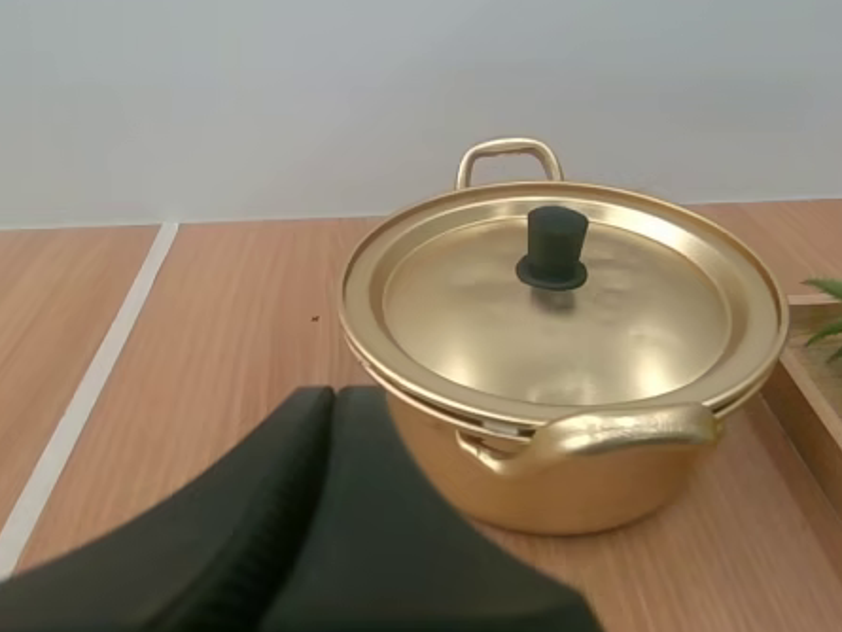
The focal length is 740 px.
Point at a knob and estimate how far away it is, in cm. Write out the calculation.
Location: (551, 245)
Opposite edges: (551, 205), (551, 292)
Apparent size = 292 - 205 = 87 px
Physical size ≈ 3.3 cm
Distance from the camera = focal length · physical size / apparent size = 740 · 3.3 / 87 = 28.1 cm
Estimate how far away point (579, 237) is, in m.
0.27
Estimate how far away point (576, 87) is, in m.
0.46
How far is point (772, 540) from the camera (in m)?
0.27
